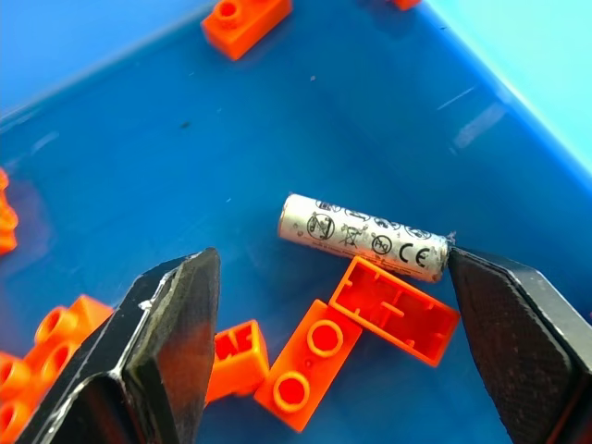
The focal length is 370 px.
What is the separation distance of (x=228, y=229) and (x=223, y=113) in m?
0.044

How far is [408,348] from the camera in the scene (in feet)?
0.301

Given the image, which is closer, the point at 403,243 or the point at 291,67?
the point at 403,243

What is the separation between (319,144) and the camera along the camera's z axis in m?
0.123

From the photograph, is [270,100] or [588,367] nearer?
[588,367]

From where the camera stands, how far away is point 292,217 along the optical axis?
0.105 m

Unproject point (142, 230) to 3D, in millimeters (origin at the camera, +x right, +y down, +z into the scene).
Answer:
(-49, 3, 121)

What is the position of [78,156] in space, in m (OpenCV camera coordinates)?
(-0.079, -0.024, 0.134)

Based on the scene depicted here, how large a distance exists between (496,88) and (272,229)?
0.281 feet

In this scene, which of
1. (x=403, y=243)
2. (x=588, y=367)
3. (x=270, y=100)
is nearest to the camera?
(x=588, y=367)

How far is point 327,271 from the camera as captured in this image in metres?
0.112

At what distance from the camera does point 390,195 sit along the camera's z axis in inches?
4.57

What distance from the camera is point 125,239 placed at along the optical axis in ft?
0.397

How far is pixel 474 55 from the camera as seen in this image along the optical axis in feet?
0.396

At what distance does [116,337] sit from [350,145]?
90 millimetres

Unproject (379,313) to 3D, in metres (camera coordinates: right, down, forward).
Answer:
(0.024, 0.025, 0.098)

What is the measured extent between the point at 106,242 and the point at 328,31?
109 mm

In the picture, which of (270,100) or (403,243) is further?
(270,100)

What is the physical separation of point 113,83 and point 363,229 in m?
0.112

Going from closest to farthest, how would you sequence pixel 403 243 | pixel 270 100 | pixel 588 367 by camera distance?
pixel 588 367
pixel 403 243
pixel 270 100

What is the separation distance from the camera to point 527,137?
11.1 centimetres

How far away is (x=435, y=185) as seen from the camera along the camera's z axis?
11.4 centimetres

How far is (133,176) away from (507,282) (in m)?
0.117
